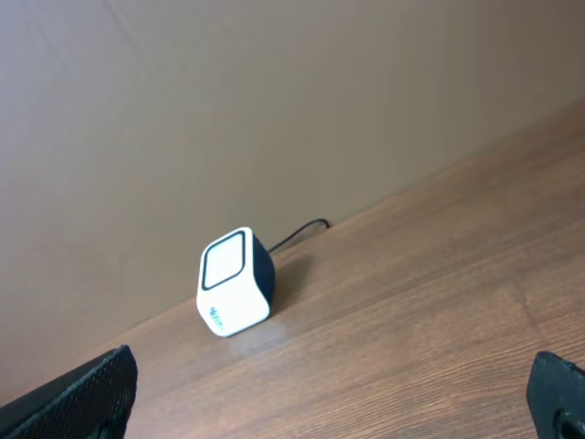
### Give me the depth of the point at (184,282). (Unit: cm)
About 72.4cm from the camera.

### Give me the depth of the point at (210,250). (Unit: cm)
About 59.0cm from the camera.

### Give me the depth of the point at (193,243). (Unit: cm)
About 68.8cm from the camera.

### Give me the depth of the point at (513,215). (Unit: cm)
About 40.0cm from the camera.

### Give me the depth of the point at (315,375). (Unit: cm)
About 38.2cm from the camera.

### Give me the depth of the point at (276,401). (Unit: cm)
About 38.3cm from the camera.

